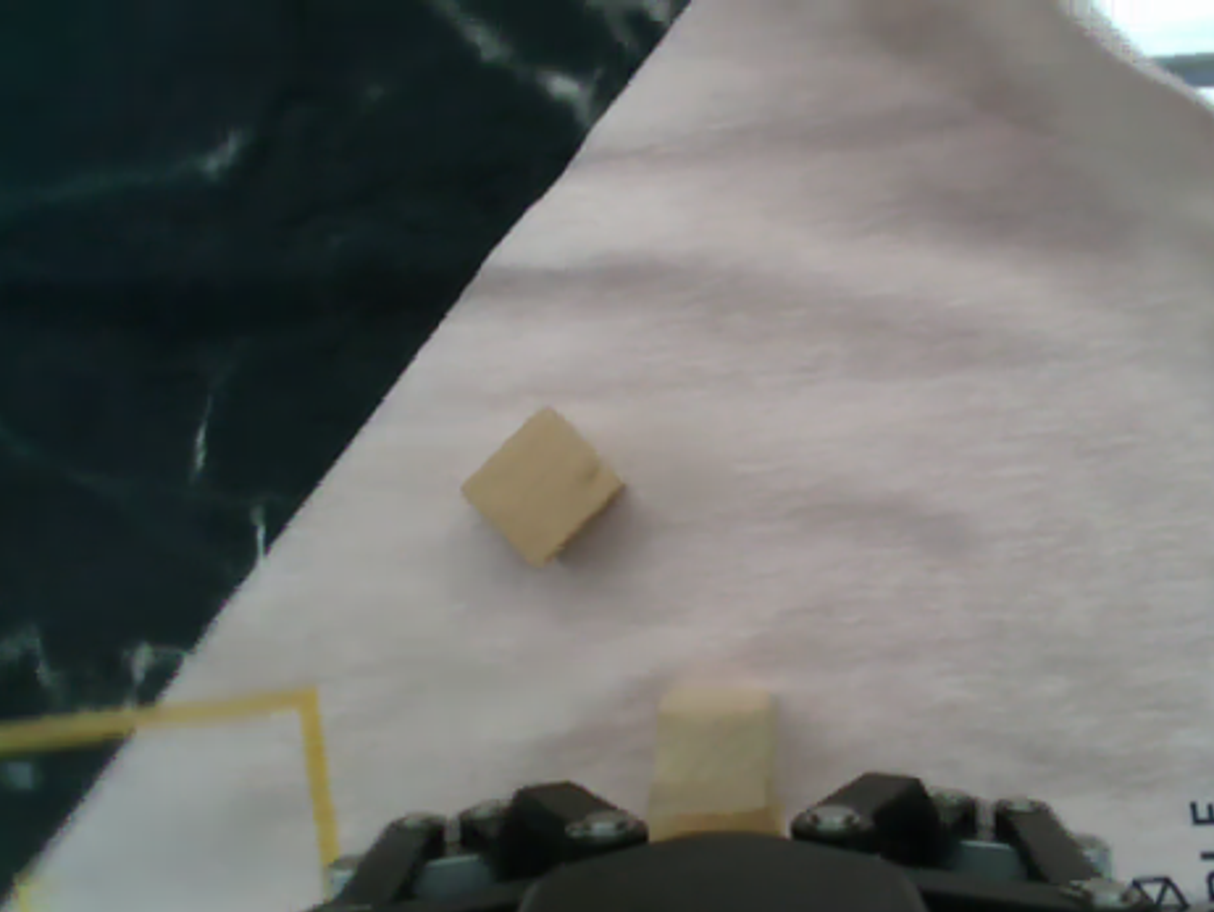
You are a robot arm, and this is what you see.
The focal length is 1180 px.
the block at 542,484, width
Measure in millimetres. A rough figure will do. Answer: 32
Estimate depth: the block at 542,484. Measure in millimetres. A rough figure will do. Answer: 307
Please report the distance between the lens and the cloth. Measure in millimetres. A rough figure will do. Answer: 334
